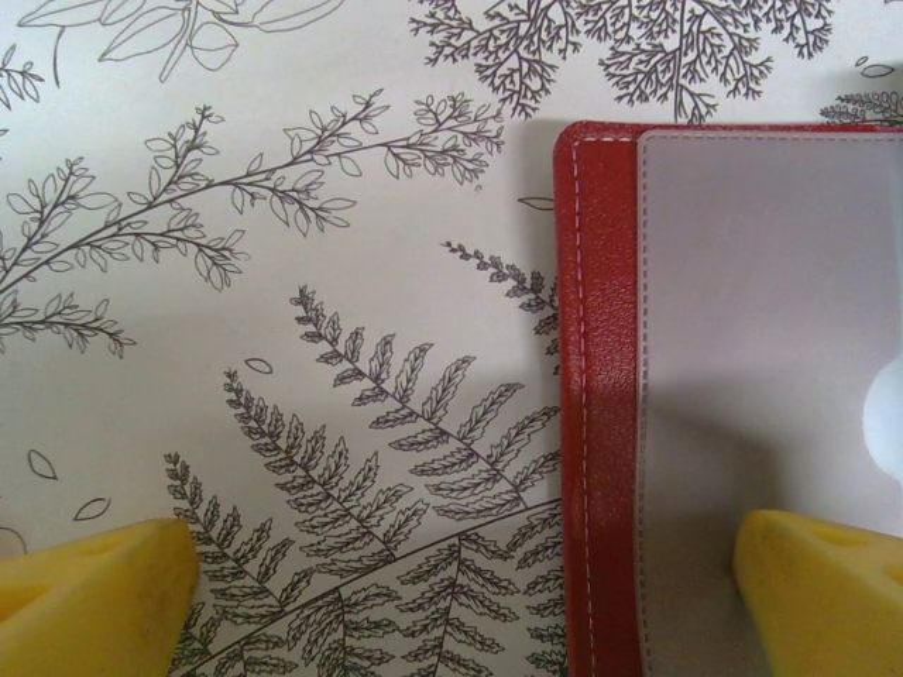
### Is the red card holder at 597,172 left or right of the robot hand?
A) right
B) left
A

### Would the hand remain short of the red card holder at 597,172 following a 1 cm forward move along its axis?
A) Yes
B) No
A

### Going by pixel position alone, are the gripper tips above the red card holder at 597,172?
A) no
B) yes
A

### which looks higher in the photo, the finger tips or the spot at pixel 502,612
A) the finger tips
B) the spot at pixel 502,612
A

